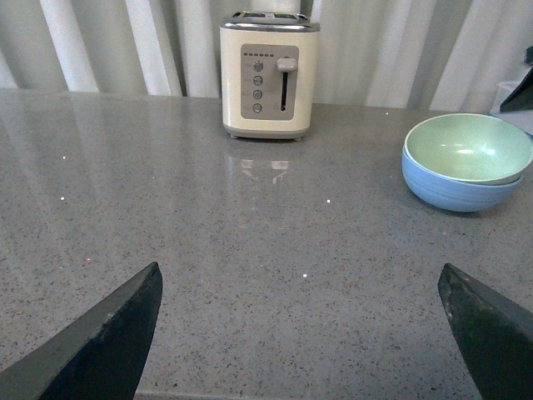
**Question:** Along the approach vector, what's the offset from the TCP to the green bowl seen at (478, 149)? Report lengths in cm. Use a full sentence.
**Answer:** The forward distance from the fingertips along the tool axis to the green bowl seen at (478, 149) is 33.5 cm.

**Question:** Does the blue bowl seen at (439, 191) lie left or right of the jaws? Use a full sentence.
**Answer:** The lateral correction needed for the blue bowl seen at (439, 191) is to the right.

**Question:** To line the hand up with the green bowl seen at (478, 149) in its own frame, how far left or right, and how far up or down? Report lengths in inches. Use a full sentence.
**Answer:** To line the gripper up with the green bowl seen at (478, 149) in its own frame, it should move 10.7 in to the right and 3.3 in down.

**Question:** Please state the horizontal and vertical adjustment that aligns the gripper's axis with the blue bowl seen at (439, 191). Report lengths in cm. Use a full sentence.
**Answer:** To center the blue bowl seen at (439, 191) on the tool axis, the gripper moves 18.6 cm to the right and 10.3 cm down.

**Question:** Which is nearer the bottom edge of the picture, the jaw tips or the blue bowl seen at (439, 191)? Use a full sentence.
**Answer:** The jaw tips are closer to the bottom edge than the blue bowl seen at (439, 191).

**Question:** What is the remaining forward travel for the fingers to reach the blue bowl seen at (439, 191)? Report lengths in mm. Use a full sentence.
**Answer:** The along-axis distance from the fingertips to the blue bowl seen at (439, 191) works out to 252 mm.

